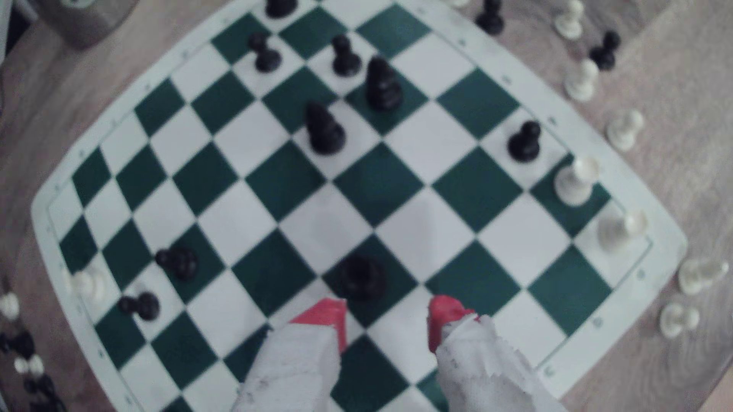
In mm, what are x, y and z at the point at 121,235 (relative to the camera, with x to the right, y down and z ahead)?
(-169, 12, 258)

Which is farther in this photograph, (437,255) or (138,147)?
(138,147)

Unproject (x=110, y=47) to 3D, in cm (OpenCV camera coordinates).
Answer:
(-23.0, -14.2, 30.4)

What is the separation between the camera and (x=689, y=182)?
0.230 metres

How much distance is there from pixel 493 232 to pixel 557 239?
35mm

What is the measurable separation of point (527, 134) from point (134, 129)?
0.815 ft

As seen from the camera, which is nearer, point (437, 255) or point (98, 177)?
point (437, 255)

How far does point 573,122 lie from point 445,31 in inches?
3.73

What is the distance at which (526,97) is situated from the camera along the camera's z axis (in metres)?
0.252

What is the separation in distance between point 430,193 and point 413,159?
0.071 feet

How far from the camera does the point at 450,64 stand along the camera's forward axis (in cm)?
26.2

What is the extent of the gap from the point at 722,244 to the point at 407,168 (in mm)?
207

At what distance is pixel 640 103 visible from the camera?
245mm

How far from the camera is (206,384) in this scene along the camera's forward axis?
0.761 ft

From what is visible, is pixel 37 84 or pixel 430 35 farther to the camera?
pixel 37 84

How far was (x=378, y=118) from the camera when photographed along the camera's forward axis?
0.849 ft

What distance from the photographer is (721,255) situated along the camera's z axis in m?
0.218

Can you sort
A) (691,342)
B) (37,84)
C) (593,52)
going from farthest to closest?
(37,84)
(593,52)
(691,342)

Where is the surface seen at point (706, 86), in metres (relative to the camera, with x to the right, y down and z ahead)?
(0.229, -0.093, 0.244)

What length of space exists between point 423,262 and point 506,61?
0.129m

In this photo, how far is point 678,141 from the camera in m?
0.237

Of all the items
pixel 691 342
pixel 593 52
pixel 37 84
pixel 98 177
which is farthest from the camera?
pixel 37 84

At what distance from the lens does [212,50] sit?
0.932ft
